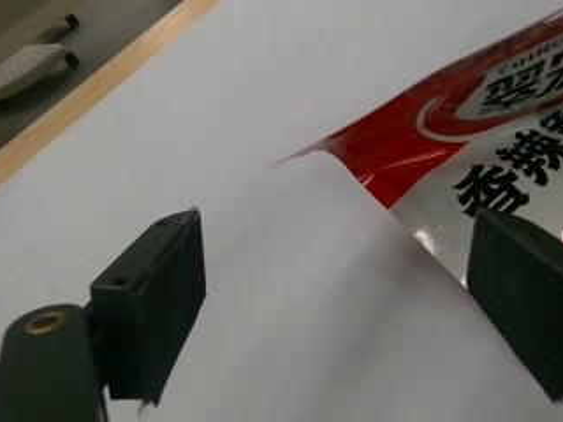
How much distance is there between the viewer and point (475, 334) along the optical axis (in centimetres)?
17.1

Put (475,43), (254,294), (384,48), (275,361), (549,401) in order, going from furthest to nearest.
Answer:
(384,48) → (475,43) → (254,294) → (275,361) → (549,401)

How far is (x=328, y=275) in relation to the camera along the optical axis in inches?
8.13

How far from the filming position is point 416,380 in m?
0.17

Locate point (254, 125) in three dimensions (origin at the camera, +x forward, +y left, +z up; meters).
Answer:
(0.282, 0.020, 0.063)

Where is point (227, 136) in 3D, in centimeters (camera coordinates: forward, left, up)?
(28.5, 3.9, 5.5)

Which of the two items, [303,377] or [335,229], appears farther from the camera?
[335,229]

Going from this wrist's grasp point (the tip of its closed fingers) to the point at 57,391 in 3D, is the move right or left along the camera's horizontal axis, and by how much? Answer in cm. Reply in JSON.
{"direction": "left", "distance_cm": 4.4}

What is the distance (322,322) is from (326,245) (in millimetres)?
43

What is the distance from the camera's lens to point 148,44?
42.5cm

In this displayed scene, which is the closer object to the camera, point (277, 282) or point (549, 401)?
point (549, 401)

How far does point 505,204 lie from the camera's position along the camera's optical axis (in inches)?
7.12

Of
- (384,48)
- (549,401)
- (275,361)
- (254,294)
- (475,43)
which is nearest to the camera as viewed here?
(549,401)

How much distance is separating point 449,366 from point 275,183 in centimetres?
14.3

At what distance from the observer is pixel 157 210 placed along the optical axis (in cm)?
26.7

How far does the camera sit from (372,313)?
189mm

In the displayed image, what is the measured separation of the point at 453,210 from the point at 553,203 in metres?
0.04

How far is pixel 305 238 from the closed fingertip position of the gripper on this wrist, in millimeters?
109

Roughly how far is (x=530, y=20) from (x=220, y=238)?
0.26 m

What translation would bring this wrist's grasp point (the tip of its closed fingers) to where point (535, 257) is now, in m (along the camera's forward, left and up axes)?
(-0.039, -0.037, -0.002)

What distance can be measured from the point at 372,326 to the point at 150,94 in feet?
0.90

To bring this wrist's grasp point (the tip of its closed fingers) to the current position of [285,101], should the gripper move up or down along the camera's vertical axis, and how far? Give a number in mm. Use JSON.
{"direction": "up", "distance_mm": 90}

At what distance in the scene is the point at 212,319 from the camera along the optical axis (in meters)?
0.21

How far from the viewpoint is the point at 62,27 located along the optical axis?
1810 mm

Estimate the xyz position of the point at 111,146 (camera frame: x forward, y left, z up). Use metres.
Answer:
(0.317, 0.138, 0.052)

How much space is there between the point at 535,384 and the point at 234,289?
15.0 centimetres

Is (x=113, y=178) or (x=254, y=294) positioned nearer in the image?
(x=254, y=294)
